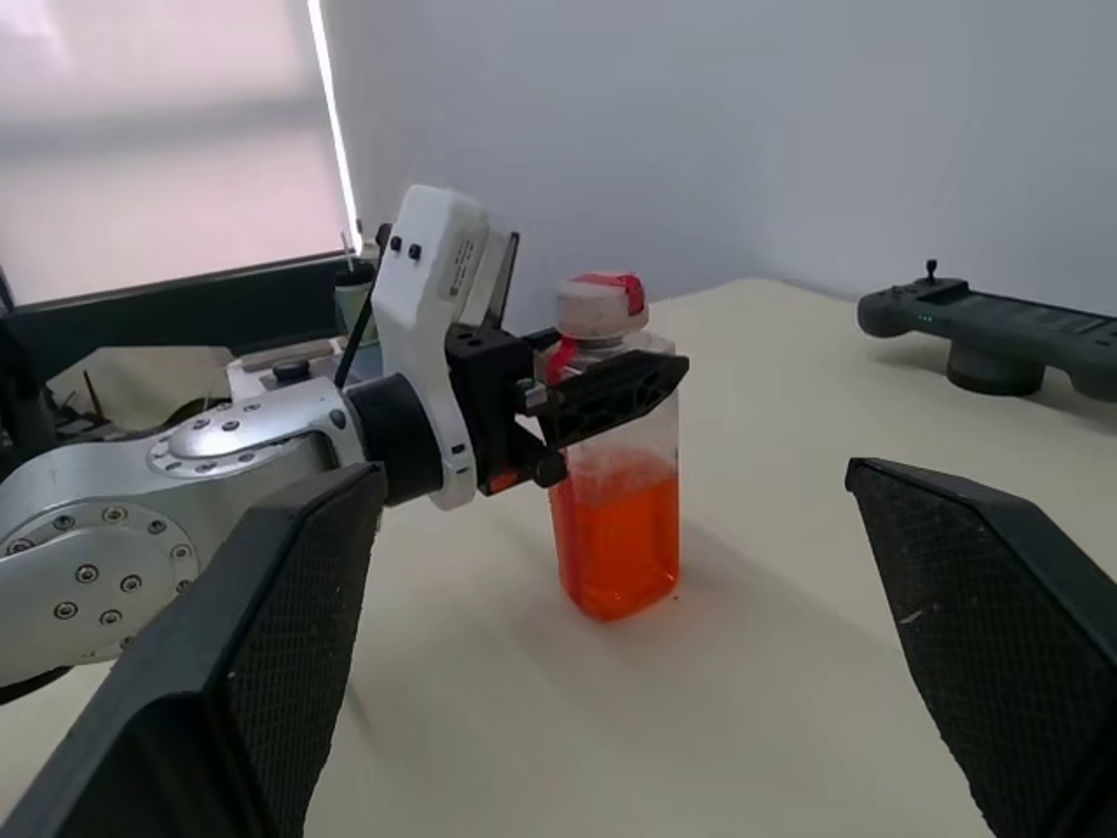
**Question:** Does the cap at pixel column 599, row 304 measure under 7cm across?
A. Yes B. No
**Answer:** A. Yes

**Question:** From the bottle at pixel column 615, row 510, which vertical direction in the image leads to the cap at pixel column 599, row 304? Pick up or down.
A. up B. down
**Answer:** A. up

